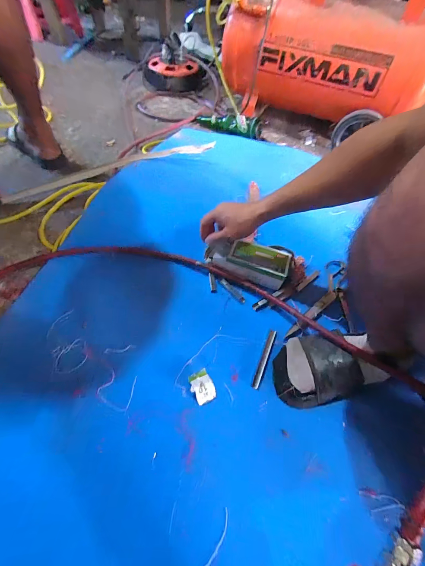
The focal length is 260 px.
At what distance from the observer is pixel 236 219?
441 mm

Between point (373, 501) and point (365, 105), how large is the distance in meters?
0.976

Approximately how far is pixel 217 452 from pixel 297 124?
1.104 m

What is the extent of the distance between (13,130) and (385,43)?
3.489 feet

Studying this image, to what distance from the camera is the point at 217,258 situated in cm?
51.8

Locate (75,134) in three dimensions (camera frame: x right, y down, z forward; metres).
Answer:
(-0.444, -0.480, 0.842)

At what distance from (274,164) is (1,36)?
0.683 metres

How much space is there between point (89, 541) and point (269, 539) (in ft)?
0.704

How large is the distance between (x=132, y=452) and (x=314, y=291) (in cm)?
42.6

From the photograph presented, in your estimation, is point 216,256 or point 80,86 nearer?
point 216,256

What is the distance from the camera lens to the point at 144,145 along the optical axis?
0.827 metres

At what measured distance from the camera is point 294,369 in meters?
0.410

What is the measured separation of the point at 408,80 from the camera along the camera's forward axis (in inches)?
28.90

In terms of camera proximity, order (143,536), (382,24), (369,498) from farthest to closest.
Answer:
(382,24)
(369,498)
(143,536)

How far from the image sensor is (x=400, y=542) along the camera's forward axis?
0.677 feet

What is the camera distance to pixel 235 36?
2.495ft

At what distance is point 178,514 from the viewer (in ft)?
1.041

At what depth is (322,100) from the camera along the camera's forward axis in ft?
2.707

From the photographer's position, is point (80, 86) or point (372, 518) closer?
point (372, 518)

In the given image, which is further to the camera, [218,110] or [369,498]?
[218,110]

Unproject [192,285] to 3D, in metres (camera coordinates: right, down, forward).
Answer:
(-0.040, 0.006, 0.520)

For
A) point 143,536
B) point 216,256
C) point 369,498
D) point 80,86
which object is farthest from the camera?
point 80,86

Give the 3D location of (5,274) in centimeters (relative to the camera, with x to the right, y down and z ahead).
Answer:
(-40.7, -1.7, 51.1)
